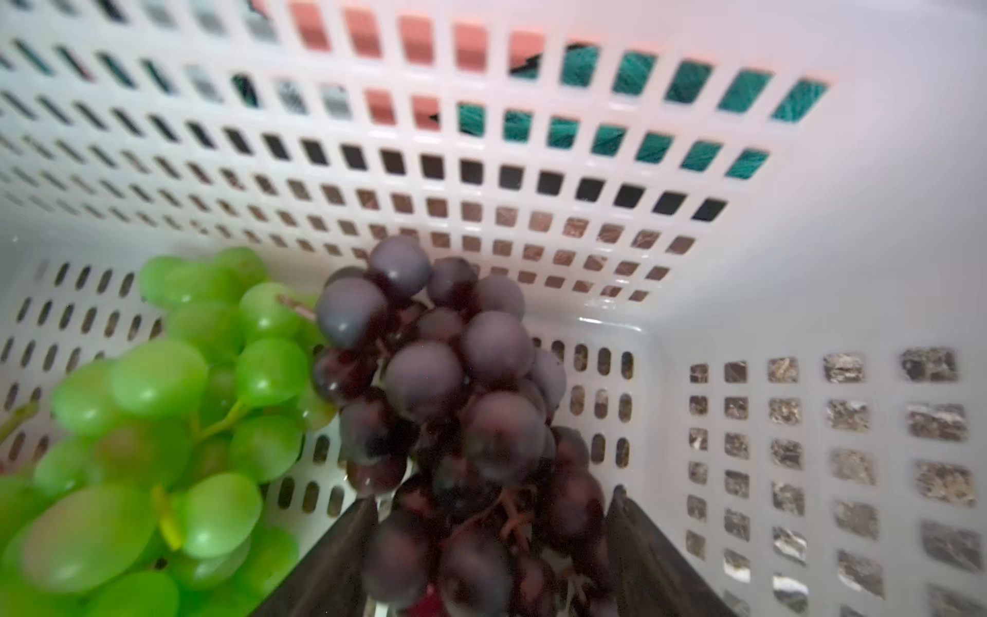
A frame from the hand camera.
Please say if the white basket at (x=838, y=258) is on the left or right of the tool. Right
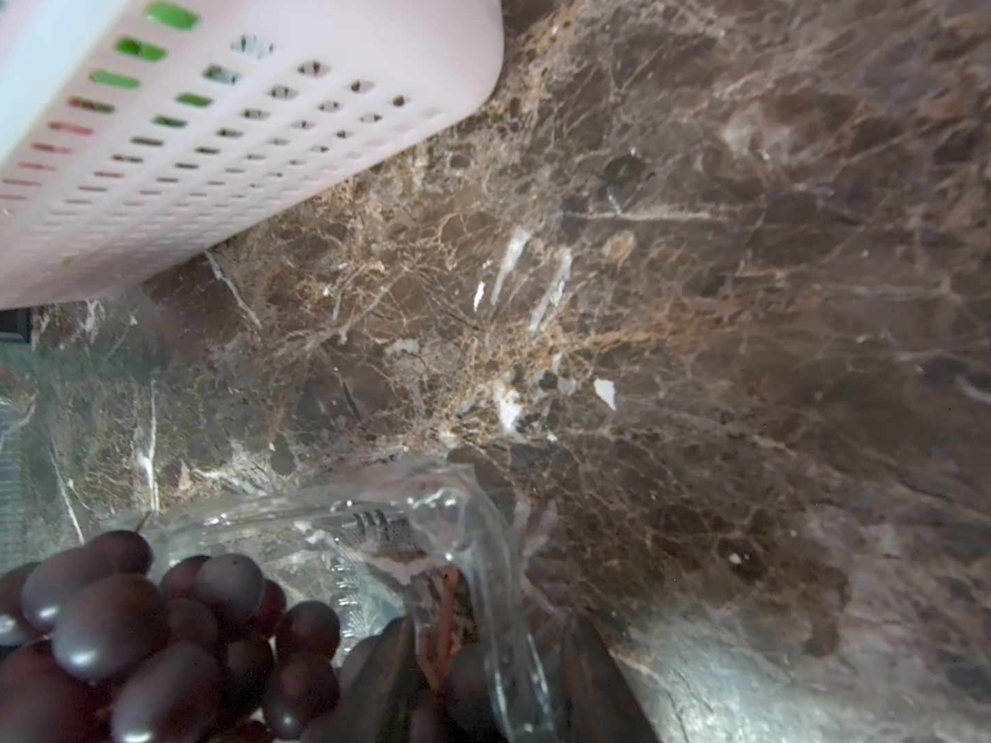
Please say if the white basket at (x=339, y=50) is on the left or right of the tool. Left
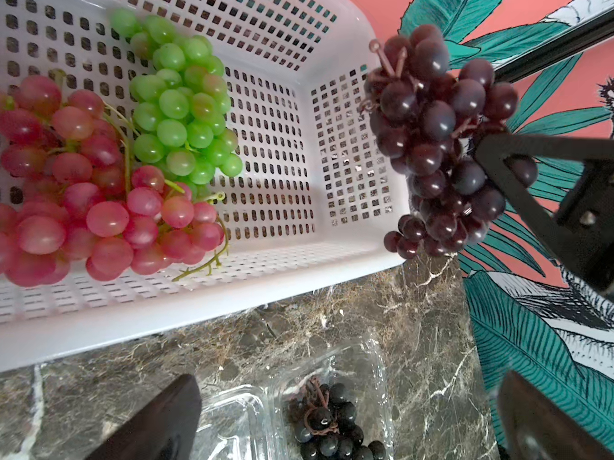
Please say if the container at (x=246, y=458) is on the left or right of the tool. Left
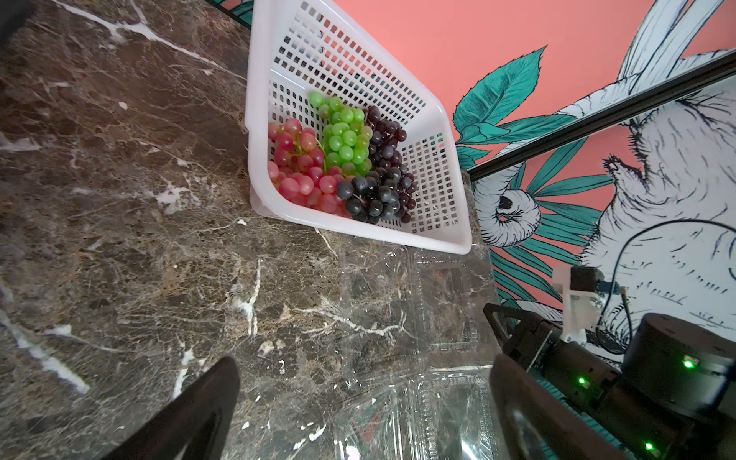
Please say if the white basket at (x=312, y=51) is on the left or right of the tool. Left
